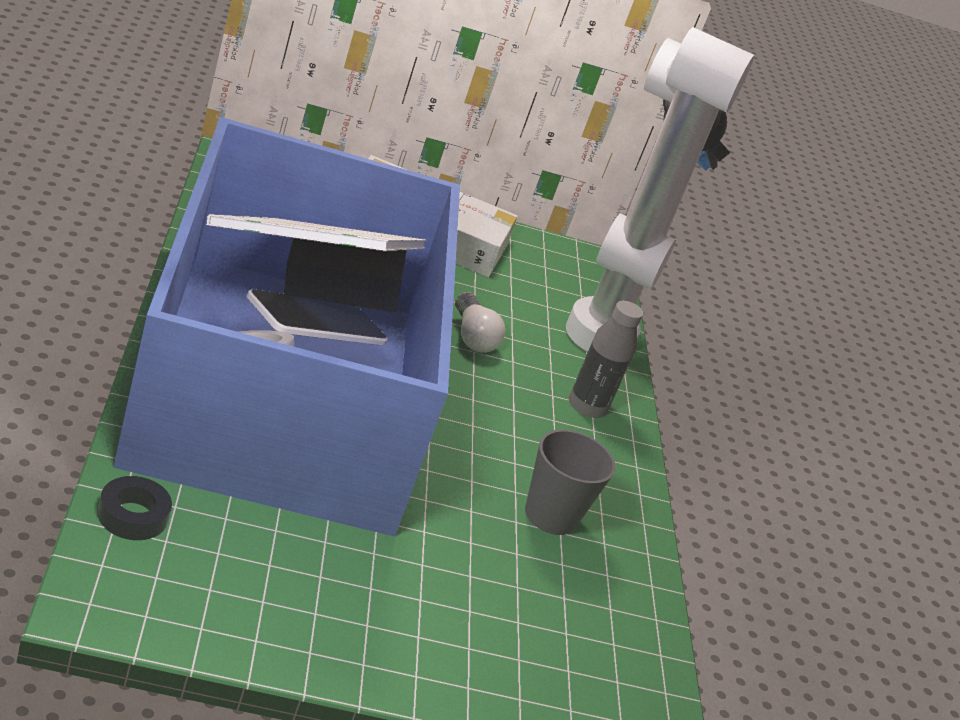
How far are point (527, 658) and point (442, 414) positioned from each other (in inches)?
12.99

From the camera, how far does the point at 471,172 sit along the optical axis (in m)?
2.06

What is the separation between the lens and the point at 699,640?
2.62 metres

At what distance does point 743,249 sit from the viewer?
12.847 ft

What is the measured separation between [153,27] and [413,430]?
9.460 feet

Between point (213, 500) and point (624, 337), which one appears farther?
point (624, 337)

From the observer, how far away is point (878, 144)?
4830 millimetres

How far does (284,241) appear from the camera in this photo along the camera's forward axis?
5.315ft

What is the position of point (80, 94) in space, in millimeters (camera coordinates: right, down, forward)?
(-939, -624, 3505)

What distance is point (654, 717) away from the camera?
4.208 feet

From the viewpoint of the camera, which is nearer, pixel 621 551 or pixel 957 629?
pixel 621 551

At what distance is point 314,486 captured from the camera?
1.33 meters

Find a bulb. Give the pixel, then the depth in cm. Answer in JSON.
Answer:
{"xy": [479, 324], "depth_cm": 162.4}

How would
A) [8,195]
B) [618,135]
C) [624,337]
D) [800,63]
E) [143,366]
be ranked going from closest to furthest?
[143,366] → [624,337] → [618,135] → [8,195] → [800,63]

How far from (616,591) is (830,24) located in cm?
471.0

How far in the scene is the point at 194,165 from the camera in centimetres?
179.3

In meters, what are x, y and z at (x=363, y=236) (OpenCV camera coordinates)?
(-0.101, -0.107, 1.291)

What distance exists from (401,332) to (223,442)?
36.9 cm
